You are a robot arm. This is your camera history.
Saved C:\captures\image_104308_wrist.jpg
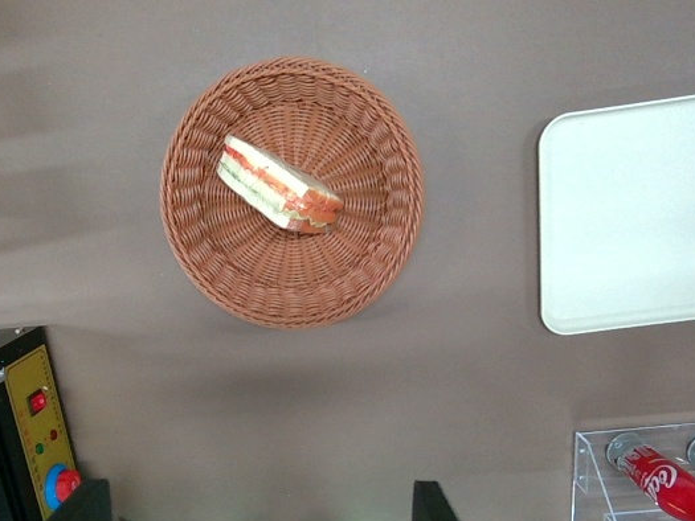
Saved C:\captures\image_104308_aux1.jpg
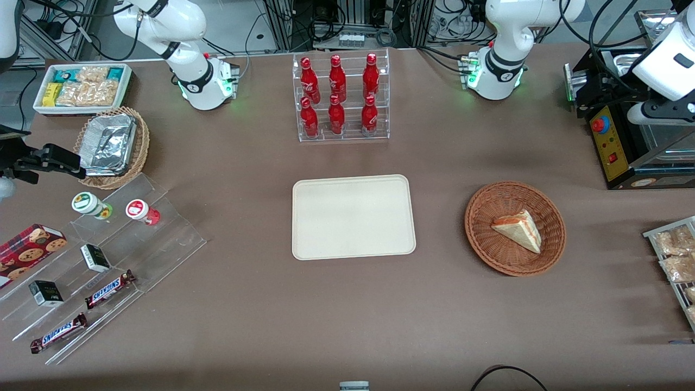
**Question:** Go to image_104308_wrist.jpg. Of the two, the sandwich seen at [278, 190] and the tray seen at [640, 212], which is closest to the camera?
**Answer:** the sandwich

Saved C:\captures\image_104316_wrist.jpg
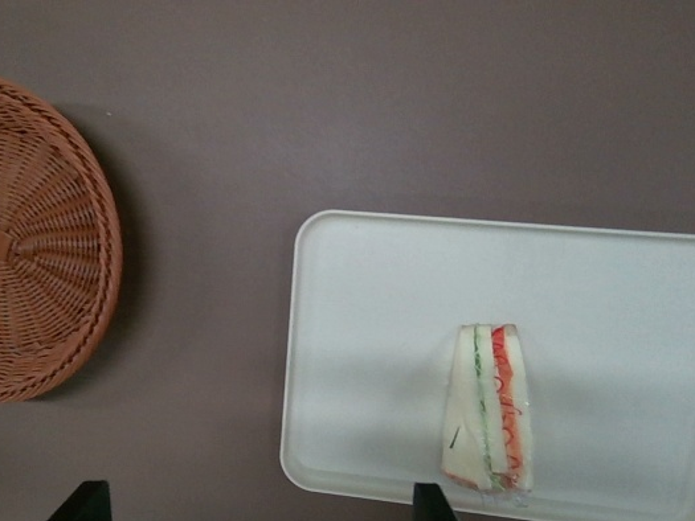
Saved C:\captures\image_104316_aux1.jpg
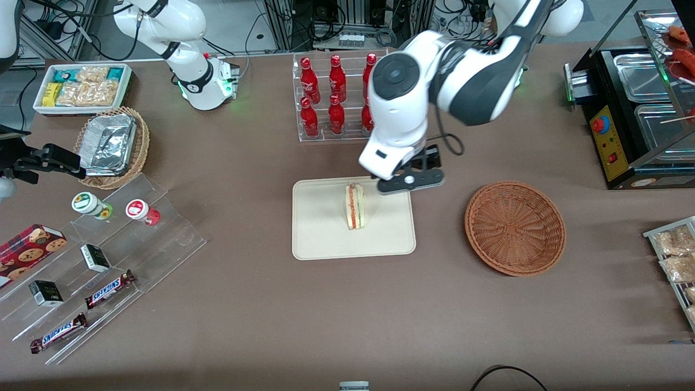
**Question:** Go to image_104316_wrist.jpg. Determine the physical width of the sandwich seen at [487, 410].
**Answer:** about 6.8 centimetres

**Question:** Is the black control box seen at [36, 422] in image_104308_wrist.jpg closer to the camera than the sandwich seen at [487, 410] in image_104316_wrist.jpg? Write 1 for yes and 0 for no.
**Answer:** 0

